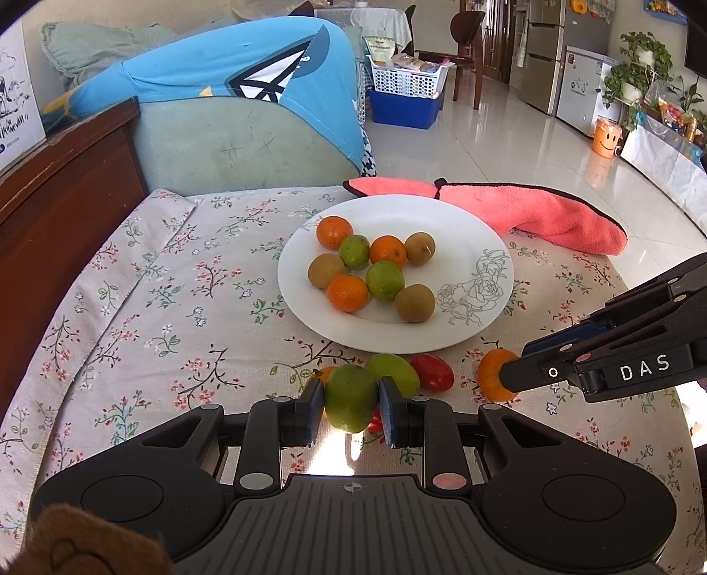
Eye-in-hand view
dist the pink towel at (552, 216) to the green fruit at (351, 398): 0.317 m
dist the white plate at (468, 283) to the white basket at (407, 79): 1.618 m
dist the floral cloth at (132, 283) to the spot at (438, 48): 2.978 m
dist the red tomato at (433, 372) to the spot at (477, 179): 1.188 m
